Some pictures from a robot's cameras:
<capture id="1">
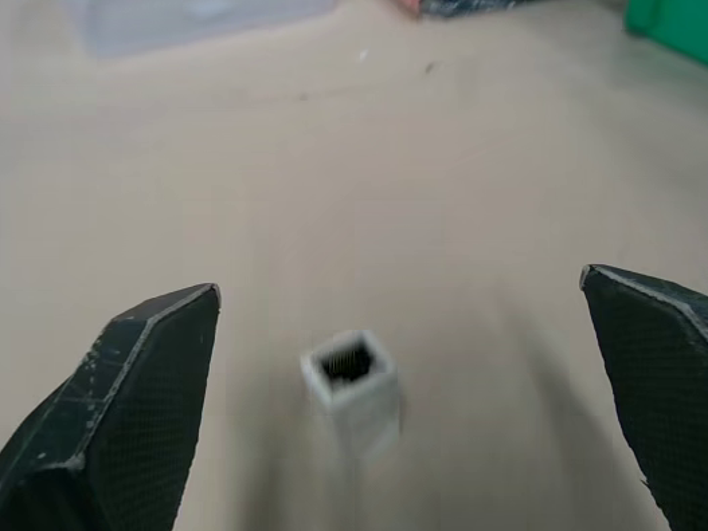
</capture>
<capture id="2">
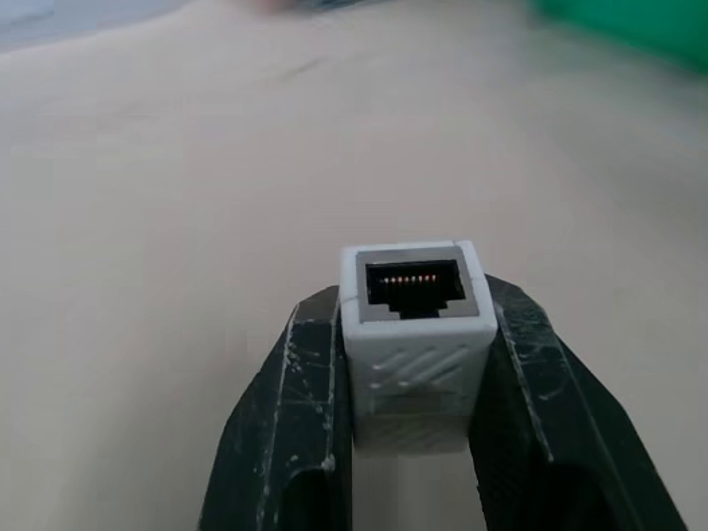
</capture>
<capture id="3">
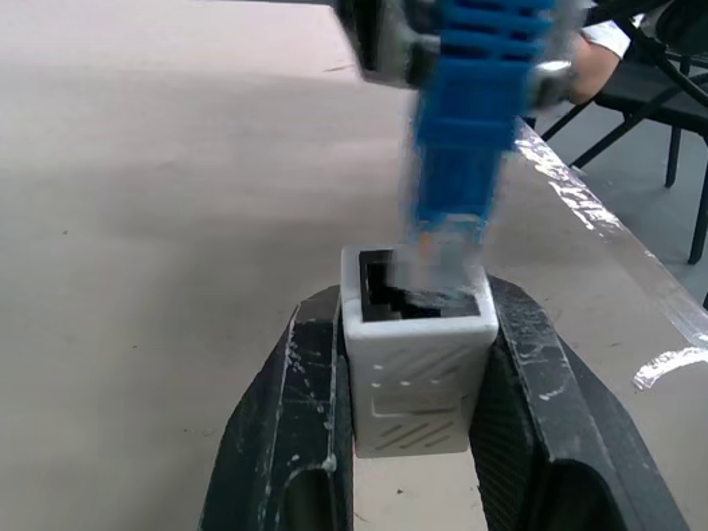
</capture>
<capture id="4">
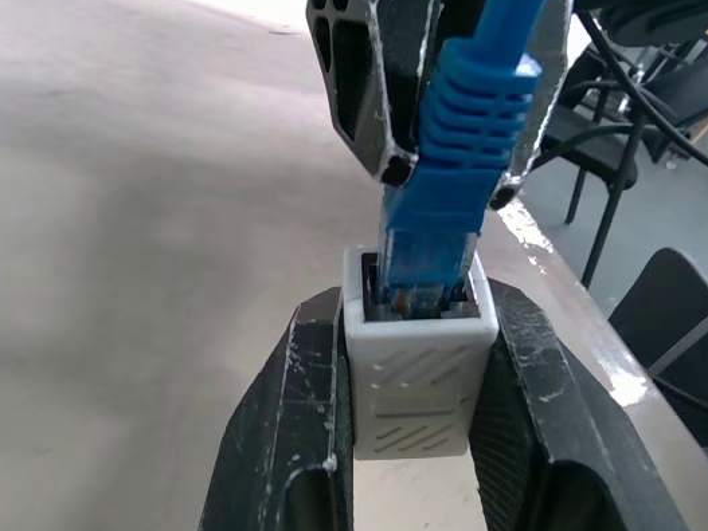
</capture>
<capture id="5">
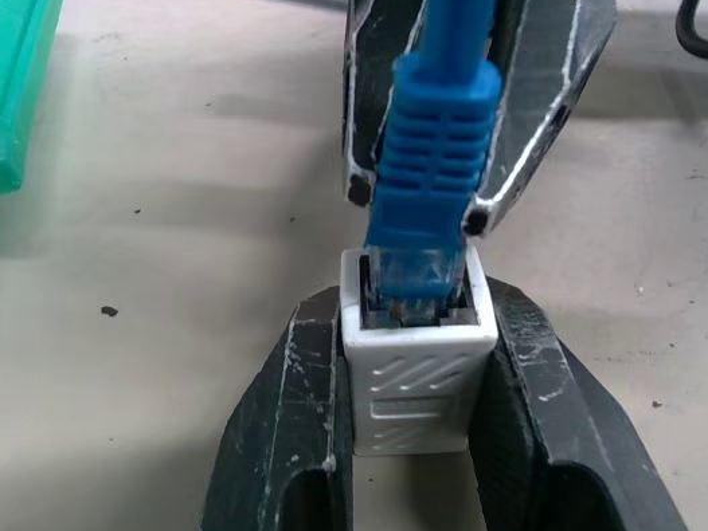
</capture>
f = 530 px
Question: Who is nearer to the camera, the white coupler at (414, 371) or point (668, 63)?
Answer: The white coupler at (414, 371).

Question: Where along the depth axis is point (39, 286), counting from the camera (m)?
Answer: It's 0.112 m away.

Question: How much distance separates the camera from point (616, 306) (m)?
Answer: Somewhere near 0.105 m.

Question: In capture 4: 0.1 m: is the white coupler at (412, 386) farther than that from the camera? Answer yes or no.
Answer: No.

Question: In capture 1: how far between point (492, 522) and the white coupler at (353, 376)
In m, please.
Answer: I'd say 0.047 m.

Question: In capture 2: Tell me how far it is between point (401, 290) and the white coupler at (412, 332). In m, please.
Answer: It's about 0.012 m.

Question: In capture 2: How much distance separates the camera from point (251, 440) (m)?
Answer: Estimated at 0.060 m.

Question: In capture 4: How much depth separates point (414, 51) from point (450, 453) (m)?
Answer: 0.022 m.

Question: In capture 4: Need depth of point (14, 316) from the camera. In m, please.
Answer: It's roughly 0.131 m from the lens.

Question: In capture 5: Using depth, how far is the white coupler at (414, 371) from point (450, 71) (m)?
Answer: Estimated: 0.040 m.

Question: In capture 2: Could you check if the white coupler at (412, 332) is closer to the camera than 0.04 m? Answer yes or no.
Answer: No.

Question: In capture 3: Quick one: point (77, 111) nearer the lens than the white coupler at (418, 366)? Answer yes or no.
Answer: No.

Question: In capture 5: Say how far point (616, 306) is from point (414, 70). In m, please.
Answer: roughly 0.075 m

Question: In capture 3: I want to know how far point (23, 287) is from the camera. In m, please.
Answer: Close to 0.159 m.

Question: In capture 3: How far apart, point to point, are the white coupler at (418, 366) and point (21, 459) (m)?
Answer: It comes to 0.102 m.

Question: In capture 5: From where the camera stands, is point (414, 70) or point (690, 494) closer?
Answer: Point (414, 70) is in front.

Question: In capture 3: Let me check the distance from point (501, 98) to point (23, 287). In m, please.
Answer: Around 0.154 m, point to point.

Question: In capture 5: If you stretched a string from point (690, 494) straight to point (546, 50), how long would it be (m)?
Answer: approx 0.070 m

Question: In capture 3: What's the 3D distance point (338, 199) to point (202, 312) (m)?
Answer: About 0.081 m apart.

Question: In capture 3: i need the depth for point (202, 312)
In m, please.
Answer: Depth: 0.162 m.

